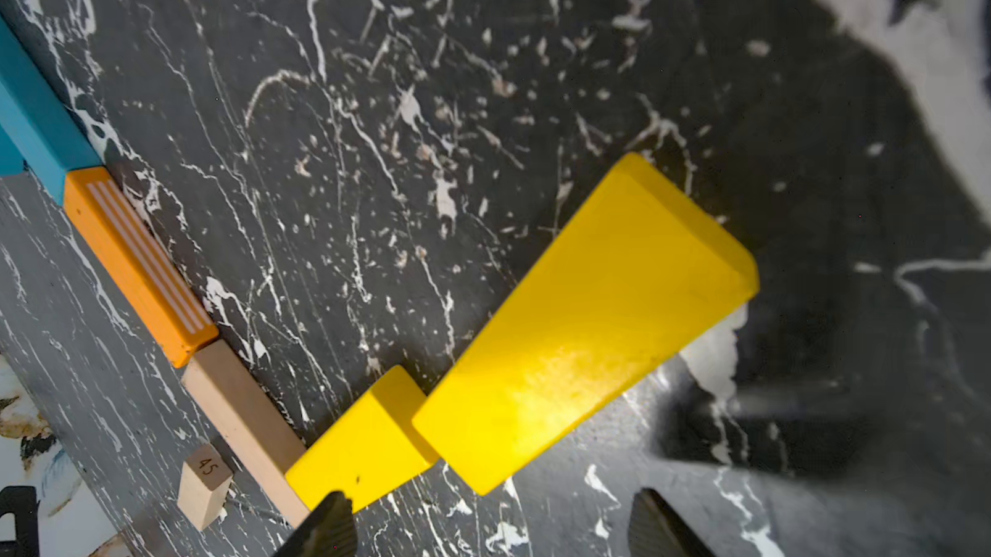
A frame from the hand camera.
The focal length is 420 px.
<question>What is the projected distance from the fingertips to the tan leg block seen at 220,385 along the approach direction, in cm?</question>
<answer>Looking down the gripper's axis, the fingertips are behind the tan leg block seen at 220,385 by 7.9 cm.</answer>
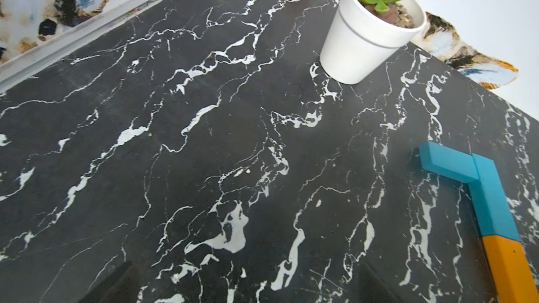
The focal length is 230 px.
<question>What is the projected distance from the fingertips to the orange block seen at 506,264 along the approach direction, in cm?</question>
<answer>Looking down the gripper's axis, the fingertips are behind the orange block seen at 506,264 by 7.9 cm.</answer>
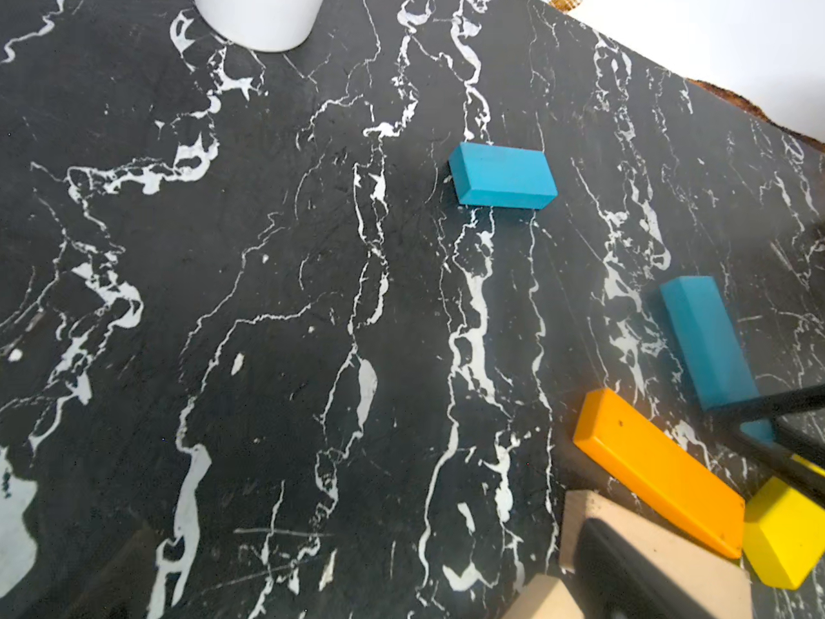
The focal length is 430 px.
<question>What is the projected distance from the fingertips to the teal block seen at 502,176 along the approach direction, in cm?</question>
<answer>Looking down the gripper's axis, the fingertips are behind the teal block seen at 502,176 by 17.8 cm.</answer>
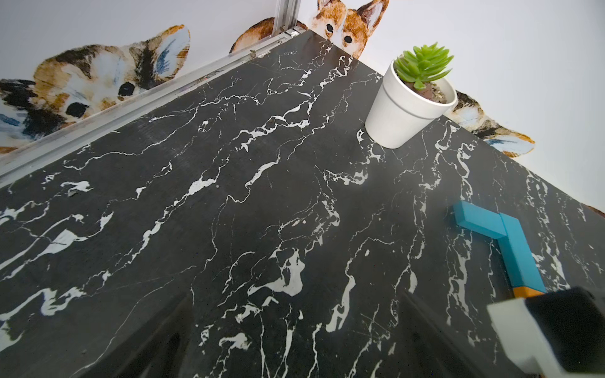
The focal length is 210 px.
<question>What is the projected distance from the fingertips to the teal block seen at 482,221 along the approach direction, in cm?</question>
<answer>Looking down the gripper's axis, the fingertips are behind the teal block seen at 482,221 by 15.9 cm.</answer>
